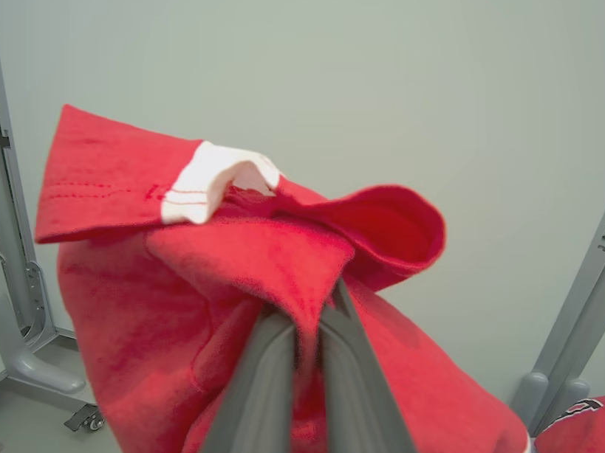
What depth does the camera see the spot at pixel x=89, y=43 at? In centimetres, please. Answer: 54.0 centimetres
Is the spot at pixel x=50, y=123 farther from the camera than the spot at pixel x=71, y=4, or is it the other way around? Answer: The spot at pixel x=50, y=123
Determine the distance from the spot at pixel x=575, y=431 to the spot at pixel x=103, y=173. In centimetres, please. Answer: 40.2 centimetres
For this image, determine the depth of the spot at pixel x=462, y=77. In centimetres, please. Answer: 46.8 centimetres
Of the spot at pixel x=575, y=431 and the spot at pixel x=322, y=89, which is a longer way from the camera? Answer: The spot at pixel x=322, y=89
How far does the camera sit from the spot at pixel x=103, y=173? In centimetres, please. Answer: 11.4 centimetres
